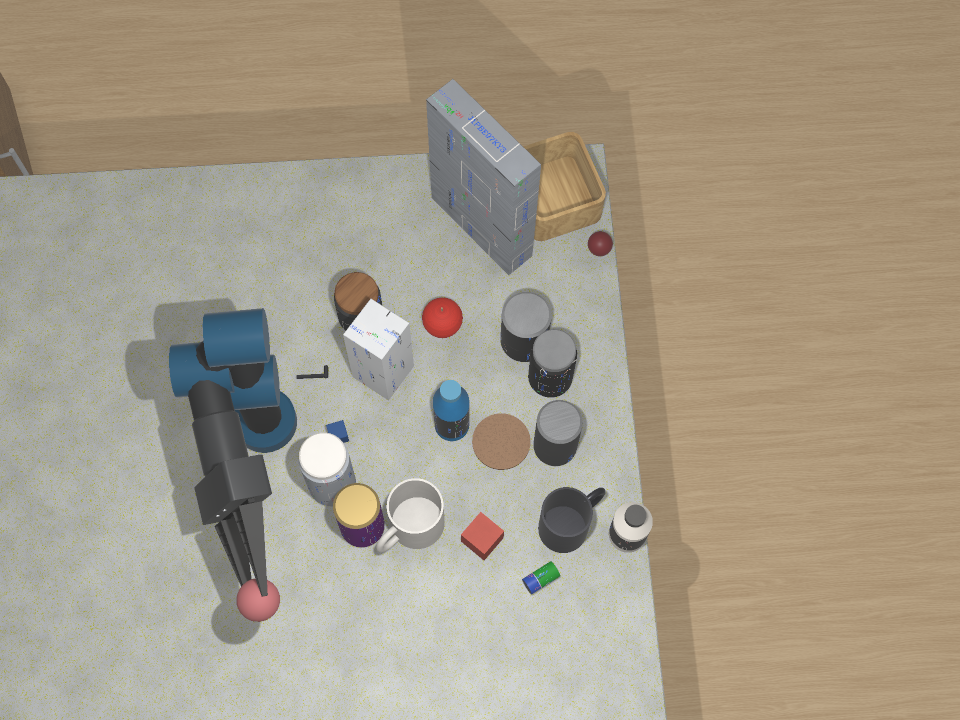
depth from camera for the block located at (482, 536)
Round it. 2.0m.
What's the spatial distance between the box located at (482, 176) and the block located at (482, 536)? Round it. 0.5m.
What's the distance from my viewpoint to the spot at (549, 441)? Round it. 2.0m.
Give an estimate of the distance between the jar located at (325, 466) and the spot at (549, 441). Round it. 0.3m.
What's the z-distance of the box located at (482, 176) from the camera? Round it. 2.0m.
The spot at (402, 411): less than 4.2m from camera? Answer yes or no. Yes.
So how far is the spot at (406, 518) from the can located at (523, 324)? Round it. 0.3m.
